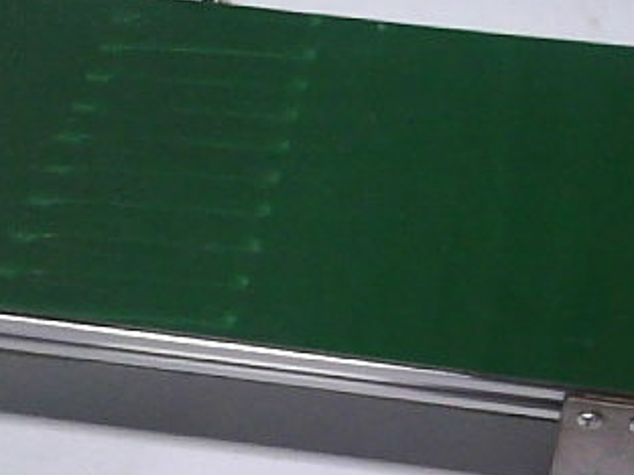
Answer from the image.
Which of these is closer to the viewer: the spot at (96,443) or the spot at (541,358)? spot at (541,358)
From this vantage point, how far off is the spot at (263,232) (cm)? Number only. 33.6
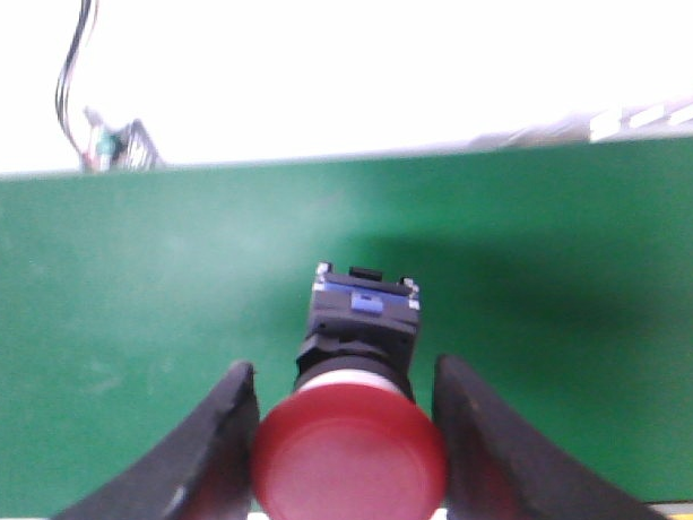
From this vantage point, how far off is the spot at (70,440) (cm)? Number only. 24.5
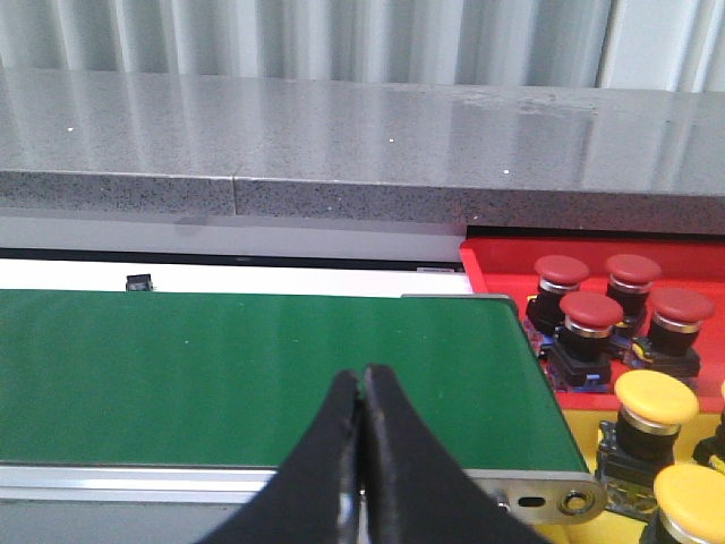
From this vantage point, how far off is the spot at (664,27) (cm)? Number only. 91.4
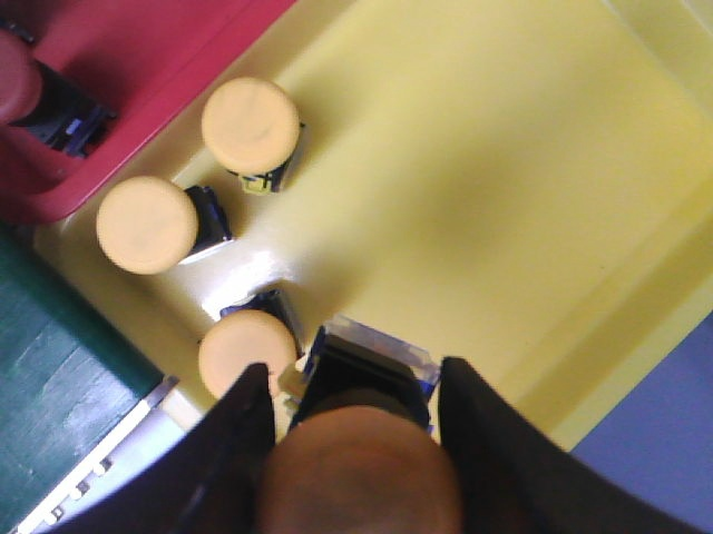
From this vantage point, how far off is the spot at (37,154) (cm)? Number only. 28.7
